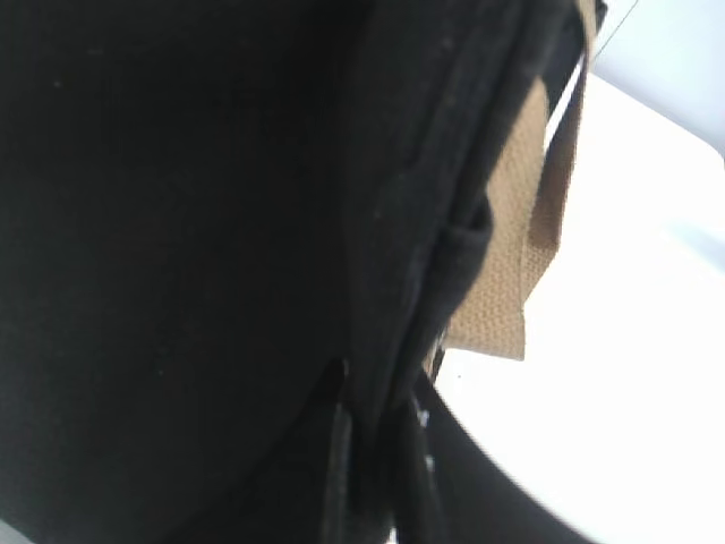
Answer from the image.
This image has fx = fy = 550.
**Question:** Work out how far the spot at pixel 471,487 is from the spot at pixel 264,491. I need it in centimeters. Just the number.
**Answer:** 2.7

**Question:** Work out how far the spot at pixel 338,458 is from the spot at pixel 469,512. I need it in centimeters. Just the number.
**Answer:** 2.2

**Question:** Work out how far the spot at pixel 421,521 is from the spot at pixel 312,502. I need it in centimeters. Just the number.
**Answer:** 1.4

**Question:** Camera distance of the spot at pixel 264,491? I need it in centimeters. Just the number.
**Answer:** 7.2

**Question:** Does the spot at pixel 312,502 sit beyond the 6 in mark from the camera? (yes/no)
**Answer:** no

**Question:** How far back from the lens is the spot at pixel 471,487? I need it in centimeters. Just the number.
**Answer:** 7.3

